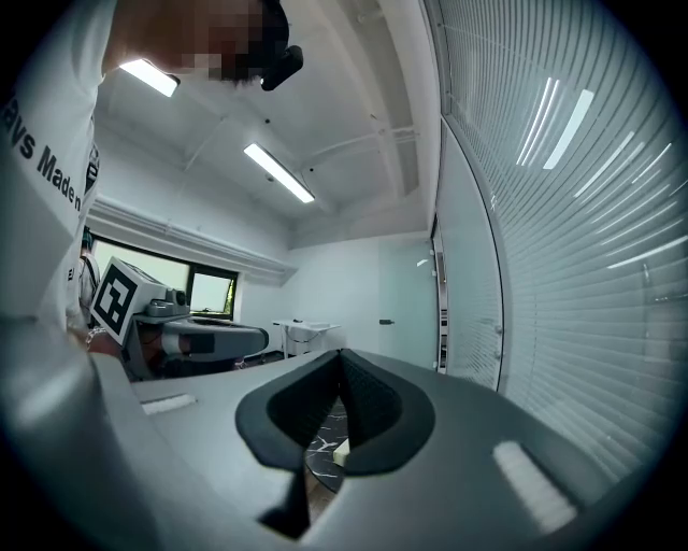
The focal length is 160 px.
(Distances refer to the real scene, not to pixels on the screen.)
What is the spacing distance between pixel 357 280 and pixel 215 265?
2596 millimetres

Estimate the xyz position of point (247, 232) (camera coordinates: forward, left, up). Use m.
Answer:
(2.952, 1.827, 0.730)

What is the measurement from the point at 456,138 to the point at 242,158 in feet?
9.273

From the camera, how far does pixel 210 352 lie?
111mm

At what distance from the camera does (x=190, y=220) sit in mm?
1963

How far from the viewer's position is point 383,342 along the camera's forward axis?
2.442 m

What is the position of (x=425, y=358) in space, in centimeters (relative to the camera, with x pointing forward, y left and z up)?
(213.6, -129.0, -135.1)

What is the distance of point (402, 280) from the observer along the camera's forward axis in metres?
2.544

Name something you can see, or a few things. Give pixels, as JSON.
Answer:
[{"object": "folder", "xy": [340, 454]}, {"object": "table", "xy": [320, 439]}]

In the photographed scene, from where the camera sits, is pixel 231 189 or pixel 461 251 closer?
pixel 461 251

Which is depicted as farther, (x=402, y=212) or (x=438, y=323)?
(x=402, y=212)

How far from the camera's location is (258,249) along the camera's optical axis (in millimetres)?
3184

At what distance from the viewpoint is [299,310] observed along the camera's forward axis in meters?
3.407

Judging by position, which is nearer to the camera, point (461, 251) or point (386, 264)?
point (461, 251)

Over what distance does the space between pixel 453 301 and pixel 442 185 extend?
104.2 cm

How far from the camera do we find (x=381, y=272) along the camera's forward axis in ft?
8.911

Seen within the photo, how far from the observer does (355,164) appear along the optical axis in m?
2.467

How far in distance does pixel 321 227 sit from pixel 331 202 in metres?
0.633
